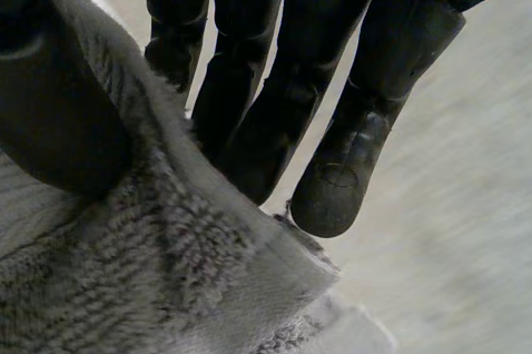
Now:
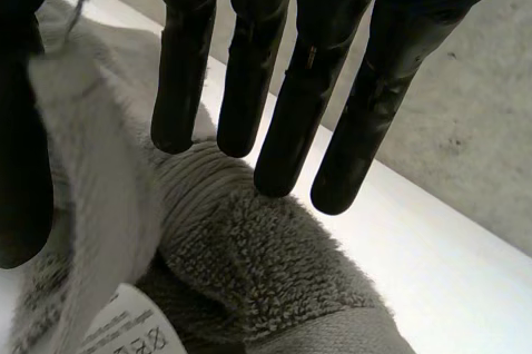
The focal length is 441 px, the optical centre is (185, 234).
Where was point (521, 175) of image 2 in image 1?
[363, 258]
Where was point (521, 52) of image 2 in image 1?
[393, 148]
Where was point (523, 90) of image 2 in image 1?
[386, 183]
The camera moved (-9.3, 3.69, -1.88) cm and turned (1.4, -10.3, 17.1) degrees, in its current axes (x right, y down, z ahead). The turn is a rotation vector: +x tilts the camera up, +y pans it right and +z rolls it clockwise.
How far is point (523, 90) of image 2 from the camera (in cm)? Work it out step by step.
In image 1: (386, 183)
Lens distortion: too large to triangulate
Depth by eye ≈ 55.8 cm
